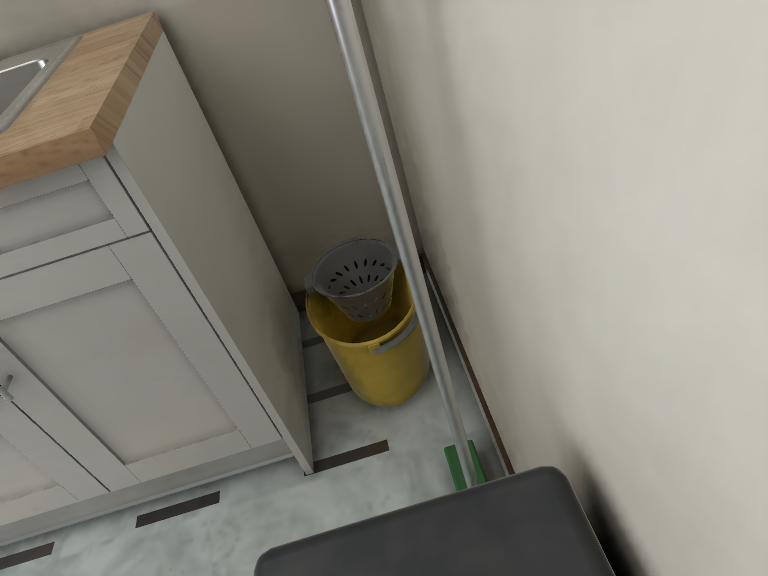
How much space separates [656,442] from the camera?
331mm

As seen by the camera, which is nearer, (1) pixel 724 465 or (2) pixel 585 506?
(1) pixel 724 465

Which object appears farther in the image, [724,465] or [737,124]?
[724,465]

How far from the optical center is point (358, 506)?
1.252 m

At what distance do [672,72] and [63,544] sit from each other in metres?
1.608

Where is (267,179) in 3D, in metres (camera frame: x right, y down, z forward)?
(-0.307, -0.286, 1.507)

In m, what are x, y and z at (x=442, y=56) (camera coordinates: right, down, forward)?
(0.060, -0.239, 0.589)

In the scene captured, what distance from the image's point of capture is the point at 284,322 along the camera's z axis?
5.031 feet

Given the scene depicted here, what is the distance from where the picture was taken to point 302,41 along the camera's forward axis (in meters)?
1.311

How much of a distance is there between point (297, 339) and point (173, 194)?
29.18 inches

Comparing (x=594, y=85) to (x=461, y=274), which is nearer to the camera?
(x=594, y=85)

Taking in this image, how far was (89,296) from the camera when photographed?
94.4 cm

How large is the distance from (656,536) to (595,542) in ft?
0.280

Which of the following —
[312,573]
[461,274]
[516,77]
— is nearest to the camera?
[516,77]

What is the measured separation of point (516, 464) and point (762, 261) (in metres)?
0.958

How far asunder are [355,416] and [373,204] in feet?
1.925

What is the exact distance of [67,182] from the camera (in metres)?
0.811

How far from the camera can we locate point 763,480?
8.99 inches

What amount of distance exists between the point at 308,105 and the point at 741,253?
4.335 feet

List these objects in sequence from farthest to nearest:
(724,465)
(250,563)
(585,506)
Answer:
(250,563) > (585,506) > (724,465)

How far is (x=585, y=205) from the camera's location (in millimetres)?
326

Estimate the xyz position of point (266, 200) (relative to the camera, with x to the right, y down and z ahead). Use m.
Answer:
(-0.318, -0.236, 1.544)

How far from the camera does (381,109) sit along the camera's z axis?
56.86 inches
